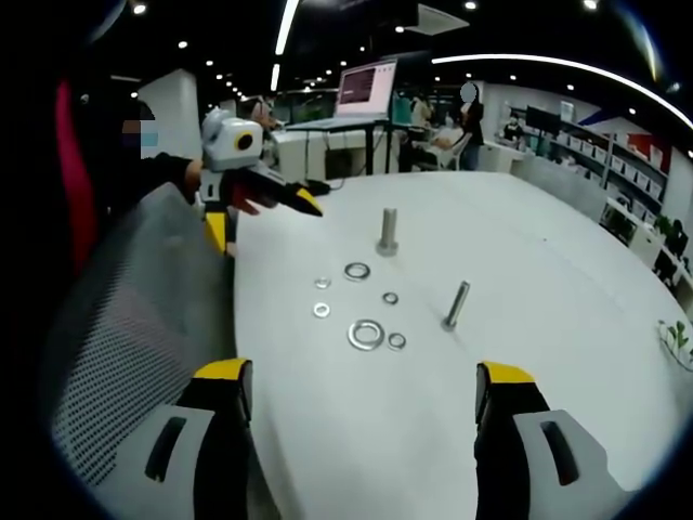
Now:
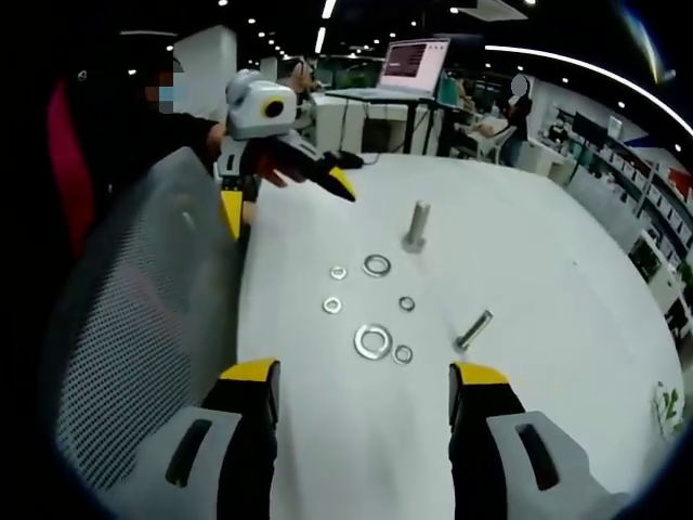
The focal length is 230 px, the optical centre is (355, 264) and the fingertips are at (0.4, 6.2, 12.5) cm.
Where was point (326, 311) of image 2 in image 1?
[316, 316]
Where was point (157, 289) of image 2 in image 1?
[153, 309]
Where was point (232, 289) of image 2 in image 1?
[224, 311]
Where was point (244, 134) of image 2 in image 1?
[220, 166]
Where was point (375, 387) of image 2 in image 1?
[375, 373]
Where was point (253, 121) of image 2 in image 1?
[227, 154]
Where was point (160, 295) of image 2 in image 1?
[157, 315]
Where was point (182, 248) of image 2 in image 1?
[174, 272]
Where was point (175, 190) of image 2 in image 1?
[164, 218]
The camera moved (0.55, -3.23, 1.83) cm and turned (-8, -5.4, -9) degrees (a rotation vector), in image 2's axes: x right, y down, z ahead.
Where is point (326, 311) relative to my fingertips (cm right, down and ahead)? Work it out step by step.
Match in image 1: (316, 316)
Lens distortion: small
Corrected for the turn = (316, 316) rotated by (8, 5.4, 9) degrees = (334, 278)
Shift in y = 278 - 311 = -33 px
Pixels from centre = 278 - 264 = 14 px
Depth = (focal length × move down - pixels from centre × move ahead) / shift = (230 × (-3.23) - 14 × 1.83) / (-33) = (-742.9 - 25.62) / (-33) = -768.52 / (-33) = 23.3 cm
Right of the camera = (x - centre x) × depth / focal length = (326 - 355) × 23.3 / 230 = -2.9 cm
Down from the camera = (y - centre y) × depth / focal length = (311 - 264) × 23.3 / 230 = 4.8 cm
Offset = (right, down, depth) - fingertips = (-2.9, 4.8, 23.3) - (0.4, 6.2, 12.5) = (-3.3, -1.4, 10.8) cm
If I closed now, would that point be between the fingertips? no
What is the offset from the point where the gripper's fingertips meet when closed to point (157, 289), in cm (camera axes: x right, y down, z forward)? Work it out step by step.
Match in image 1: (153, 309)
Lens distortion: too large to triangulate
Depth ≈ 14.7 cm
Right of the camera ≈ -17.5 cm
Down from the camera ≈ 2.2 cm
Offset = (right, down, depth) - fingertips = (-17.5, 2.2, 14.7) - (0.4, 6.2, 12.5) = (-17.9, -4.0, 2.2) cm
If I closed now, would that point be between the fingertips? no
